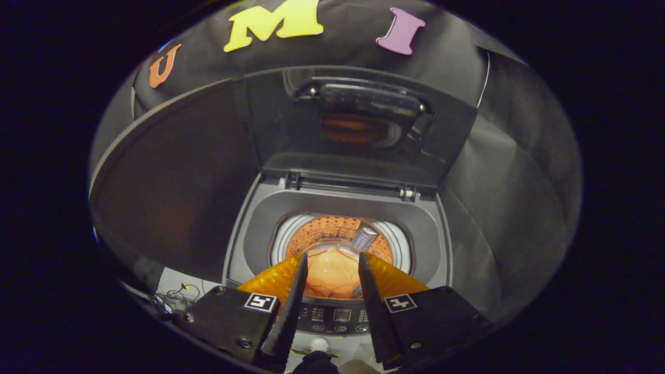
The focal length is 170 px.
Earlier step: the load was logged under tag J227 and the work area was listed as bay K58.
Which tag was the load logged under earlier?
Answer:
The load was logged under tag J227.
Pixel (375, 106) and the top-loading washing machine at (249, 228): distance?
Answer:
27.5cm.
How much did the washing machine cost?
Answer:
I can't tell what it cost just from looking at it.
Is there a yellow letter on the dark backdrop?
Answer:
Yes, there is a yellow letter M on the backdrop.
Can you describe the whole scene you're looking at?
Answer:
I'm looking down at a grey top-loading machine with its dark lid raised, and an orange glow lights the drum inside. My two gripper fingers reach in from the bottom of the view, with a black-and-white marker on each side. Behind the machine, colourful letters are fixed to a dark backdrop.
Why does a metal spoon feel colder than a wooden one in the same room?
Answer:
Metal conducts heat away from your hand faster than wood does, so it feels colder even at the same temperature.
